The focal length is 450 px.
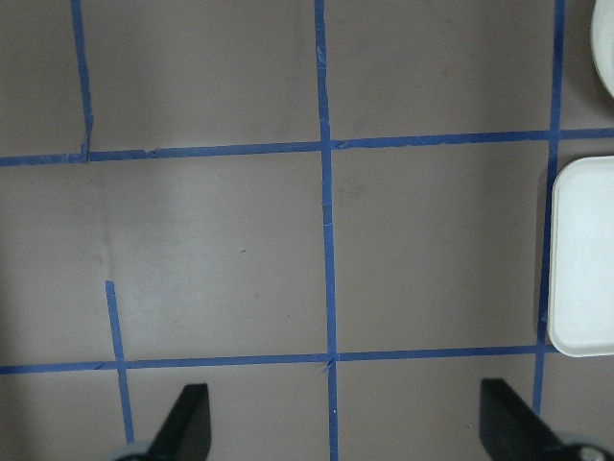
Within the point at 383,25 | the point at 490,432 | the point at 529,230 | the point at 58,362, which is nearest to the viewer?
the point at 490,432

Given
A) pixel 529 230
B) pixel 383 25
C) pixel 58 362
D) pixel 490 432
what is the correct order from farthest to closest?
pixel 58 362
pixel 529 230
pixel 383 25
pixel 490 432

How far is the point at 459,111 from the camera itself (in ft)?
1.508

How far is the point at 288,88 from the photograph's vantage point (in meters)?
0.457

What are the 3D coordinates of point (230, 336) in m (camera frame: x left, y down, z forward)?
(0.089, 0.121, 0.509)

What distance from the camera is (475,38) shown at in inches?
17.56

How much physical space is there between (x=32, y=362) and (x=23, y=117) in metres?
0.278

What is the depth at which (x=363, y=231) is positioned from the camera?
0.485 metres

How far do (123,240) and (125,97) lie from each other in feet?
0.497

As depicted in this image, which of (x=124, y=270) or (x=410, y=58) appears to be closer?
(x=410, y=58)

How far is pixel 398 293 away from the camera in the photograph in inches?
19.59

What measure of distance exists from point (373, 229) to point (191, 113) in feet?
0.744

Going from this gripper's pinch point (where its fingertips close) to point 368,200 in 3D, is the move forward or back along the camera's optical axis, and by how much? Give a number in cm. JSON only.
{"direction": "forward", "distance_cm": 31.8}

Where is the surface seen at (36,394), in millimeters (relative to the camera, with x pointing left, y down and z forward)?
(322, 194, 525)

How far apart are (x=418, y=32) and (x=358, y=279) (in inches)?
10.33

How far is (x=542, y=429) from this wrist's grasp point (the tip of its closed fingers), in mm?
67

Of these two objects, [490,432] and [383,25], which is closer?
[490,432]

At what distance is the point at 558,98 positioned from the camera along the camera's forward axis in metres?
0.456

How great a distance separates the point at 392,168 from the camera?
1.546ft

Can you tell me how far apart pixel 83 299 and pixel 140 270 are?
0.245 ft

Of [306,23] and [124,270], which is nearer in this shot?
[306,23]

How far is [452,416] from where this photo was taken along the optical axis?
52.6cm

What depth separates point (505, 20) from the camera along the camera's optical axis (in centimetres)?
44.2

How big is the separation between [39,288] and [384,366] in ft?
1.312

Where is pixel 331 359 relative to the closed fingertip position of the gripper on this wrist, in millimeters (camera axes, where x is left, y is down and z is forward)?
(-14, 91, 354)

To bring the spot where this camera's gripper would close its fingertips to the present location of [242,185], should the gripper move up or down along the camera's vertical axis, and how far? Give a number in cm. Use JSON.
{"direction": "up", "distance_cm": 10.5}

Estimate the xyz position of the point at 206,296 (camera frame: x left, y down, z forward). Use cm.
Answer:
(11.5, 7.4, 50.0)
